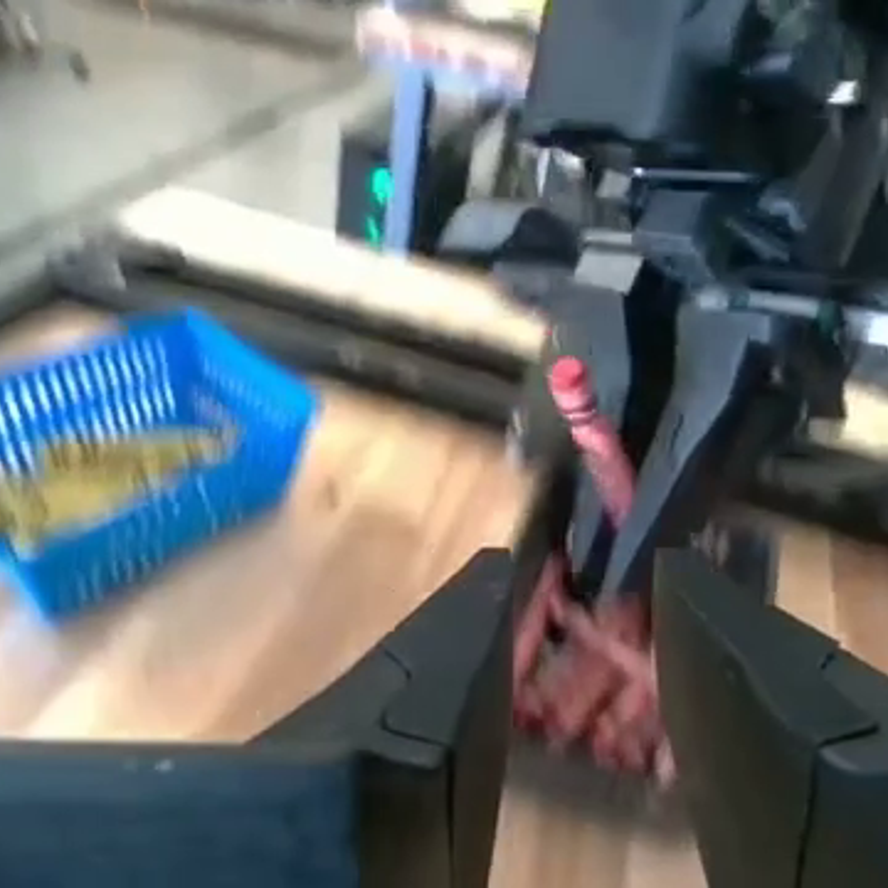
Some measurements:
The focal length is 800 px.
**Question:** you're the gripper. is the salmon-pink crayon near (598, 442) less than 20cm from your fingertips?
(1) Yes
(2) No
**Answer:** (1) Yes

